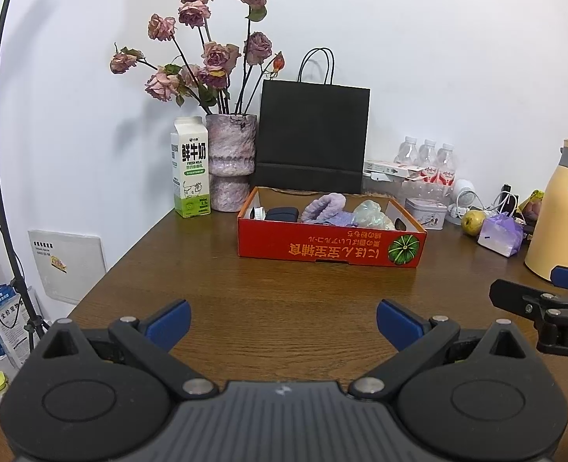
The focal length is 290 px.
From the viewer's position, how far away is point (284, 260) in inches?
19.21

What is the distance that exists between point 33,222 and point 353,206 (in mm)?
1180

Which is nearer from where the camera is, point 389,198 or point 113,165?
point 389,198

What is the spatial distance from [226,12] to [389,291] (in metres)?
0.775

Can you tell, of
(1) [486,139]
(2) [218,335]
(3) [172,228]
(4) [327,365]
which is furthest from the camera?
(1) [486,139]

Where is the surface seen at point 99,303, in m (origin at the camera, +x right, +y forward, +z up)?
(-0.252, 0.330, -0.099)

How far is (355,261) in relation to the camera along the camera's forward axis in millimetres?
482

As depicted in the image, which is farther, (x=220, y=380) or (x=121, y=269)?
(x=121, y=269)

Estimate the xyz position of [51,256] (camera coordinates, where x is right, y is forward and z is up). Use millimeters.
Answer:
(-927, 886, -101)

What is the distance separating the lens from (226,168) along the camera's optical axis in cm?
64.9

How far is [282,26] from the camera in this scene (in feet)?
2.067

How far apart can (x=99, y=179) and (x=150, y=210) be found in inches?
8.36

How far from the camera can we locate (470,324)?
33.2 centimetres

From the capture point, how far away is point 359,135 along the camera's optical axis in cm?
62.2

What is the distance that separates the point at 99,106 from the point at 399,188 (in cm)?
89.7

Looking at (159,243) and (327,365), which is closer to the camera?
(327,365)

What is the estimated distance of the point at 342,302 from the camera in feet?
1.259

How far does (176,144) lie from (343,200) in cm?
38.1

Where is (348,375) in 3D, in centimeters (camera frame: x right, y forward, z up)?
(6.5, 26.3, -14.5)

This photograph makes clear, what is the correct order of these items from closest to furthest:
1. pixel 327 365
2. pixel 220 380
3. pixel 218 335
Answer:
1. pixel 220 380
2. pixel 327 365
3. pixel 218 335

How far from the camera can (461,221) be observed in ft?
2.225

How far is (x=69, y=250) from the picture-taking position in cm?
87.3

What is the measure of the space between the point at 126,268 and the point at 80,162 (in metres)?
0.605
